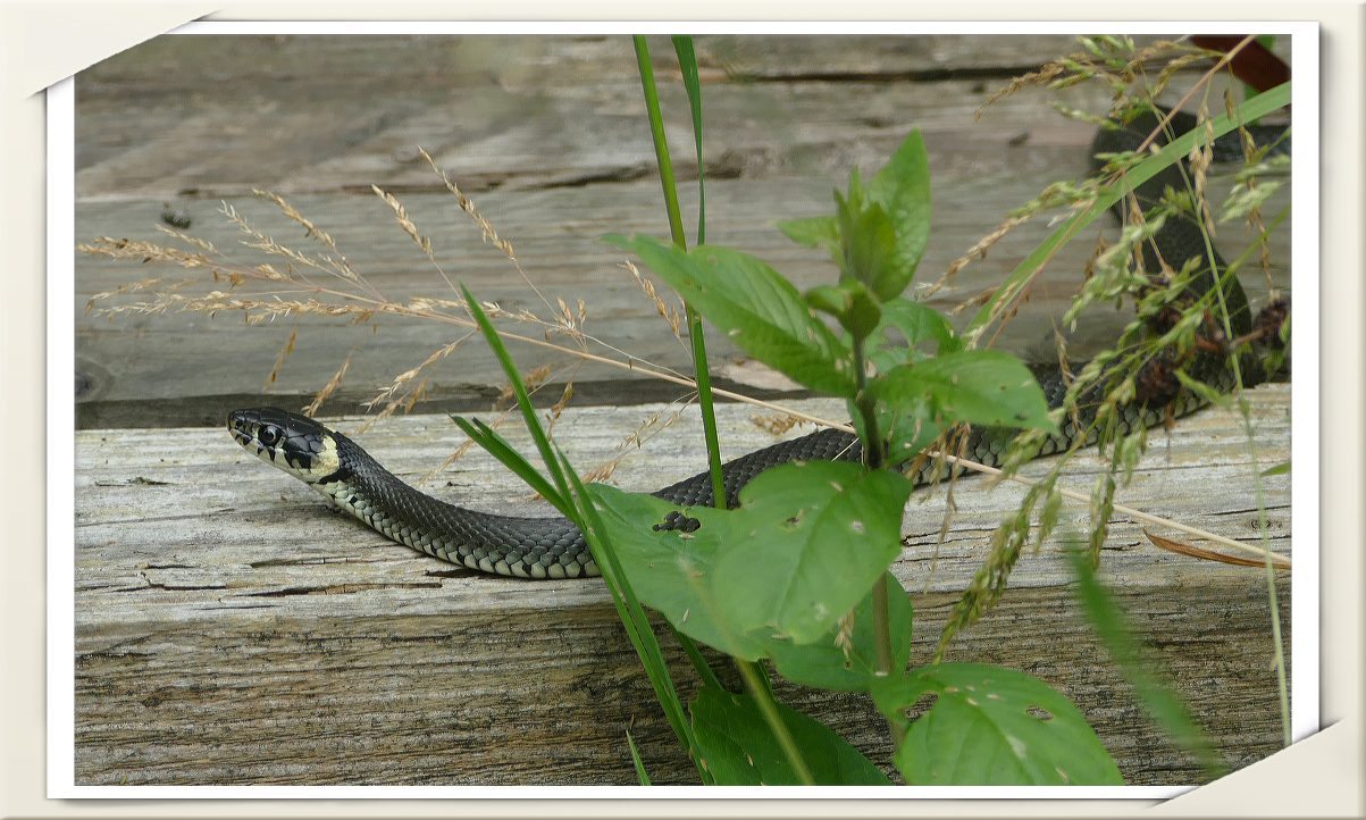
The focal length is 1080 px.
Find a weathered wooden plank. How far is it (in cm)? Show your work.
Location: (551, 664)
Opposite edges: (75, 639), (1289, 591)
Span in pixels = √((1289 − 75)² + (639 − 591)²) = 1215 px
Real span ≈ 29.0 cm
Distance = focal length × real span ÷ span in pixels = 1080 × 29.0 ÷ 1215 = 25.8 cm
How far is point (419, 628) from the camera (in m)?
0.260
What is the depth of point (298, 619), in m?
0.259
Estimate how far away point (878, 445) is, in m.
0.181
